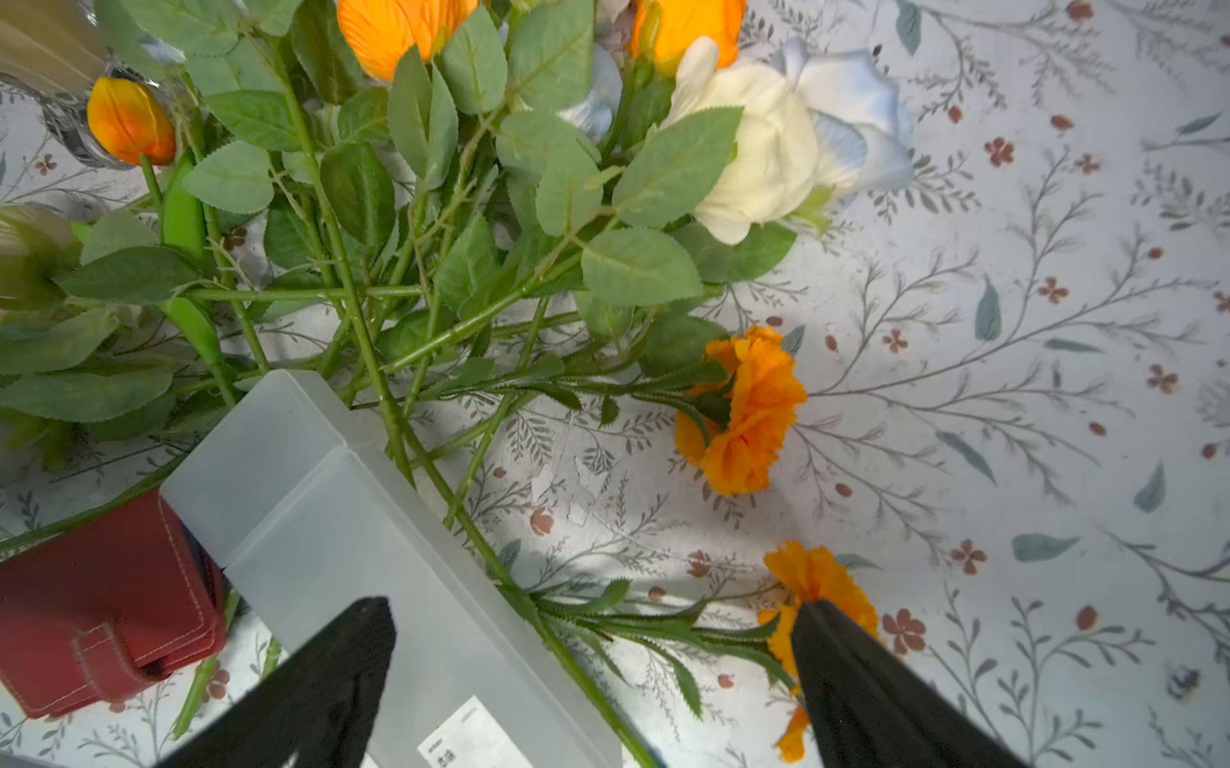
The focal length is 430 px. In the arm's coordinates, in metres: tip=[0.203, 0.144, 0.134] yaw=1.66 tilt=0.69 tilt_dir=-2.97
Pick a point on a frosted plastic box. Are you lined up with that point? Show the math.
Frosted plastic box: at (318, 529)
Spot straight below the gripper: (615, 541)
Offset right in the image: about -0.116 m
Offset up in the image: about 0.010 m
Image right, in the arm's axes = (cos(yaw), sin(yaw)) = (cos(1.66), sin(1.66)) = (-0.089, 0.996)
Image up, in the arm's axes = (-sin(yaw), cos(yaw)) = (-0.996, -0.089)
Move = offset right * image right + offset up * image up = -0.116 * (-0.089, 0.996) + 0.010 * (-0.996, -0.089) = (0.000, -0.116) m
Goal = tip + move = (0.203, 0.144) + (0.000, -0.116) = (0.203, 0.028) m
Length of the move = sqrt(0.000^2 + (-0.116)^2) = 0.116 m
Lined up (within 0.02 m)? 0.116 >= 0.02, so no
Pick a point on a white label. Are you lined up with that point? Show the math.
White label: at (467, 742)
Spot straight below the gripper: (615, 541)
Offset right in the image: about -0.056 m
Offset up in the image: about -0.064 m
Image right, in the arm's axes = (cos(yaw), sin(yaw)) = (cos(1.66), sin(1.66)) = (-0.089, 0.996)
Image up, in the arm's axes = (-sin(yaw), cos(yaw)) = (-0.996, -0.089)
Move = offset right * image right + offset up * image up = -0.056 * (-0.089, 0.996) + (-0.064) * (-0.996, -0.089) = (0.069, -0.050) m
Goal = tip + move = (0.203, 0.144) + (0.069, -0.050) = (0.272, 0.094) m
Length of the move = sqrt(0.069^2 + (-0.050)^2) = 0.085 m
Lined up (within 0.02 m)? 0.085 >= 0.02, so no
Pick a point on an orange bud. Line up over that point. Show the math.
Orange bud: at (130, 126)
Spot straight below the gripper: (615, 541)
Offset right in the image: about -0.265 m
Offset up in the image: about 0.203 m
Image right, in the arm's axes = (cos(yaw), sin(yaw)) = (cos(1.66), sin(1.66)) = (-0.089, 0.996)
Image up, in the arm's axes = (-sin(yaw), cos(yaw)) = (-0.996, -0.089)
Move = offset right * image right + offset up * image up = -0.265 * (-0.089, 0.996) + 0.203 * (-0.996, -0.089) = (-0.179, -0.282) m
Goal = tip + move = (0.203, 0.144) + (-0.179, -0.282) = (0.024, -0.138) m
Length of the move = sqrt((-0.179)^2 + (-0.282)^2) = 0.334 m
Lined up already (within 0.02 m)? 0.334 >= 0.02, so no
